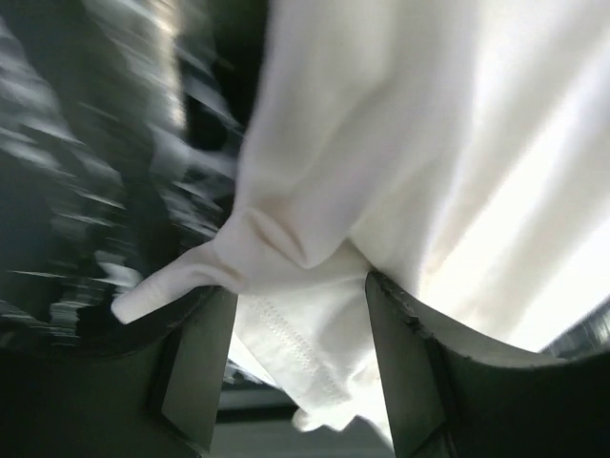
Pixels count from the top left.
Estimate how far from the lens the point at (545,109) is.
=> 5 inches
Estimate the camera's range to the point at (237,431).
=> 9 inches
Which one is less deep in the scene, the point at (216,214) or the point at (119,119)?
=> The point at (119,119)
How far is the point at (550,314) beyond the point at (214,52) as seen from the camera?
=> 3 inches
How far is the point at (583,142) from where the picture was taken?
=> 5 inches
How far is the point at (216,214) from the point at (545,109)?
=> 5 inches
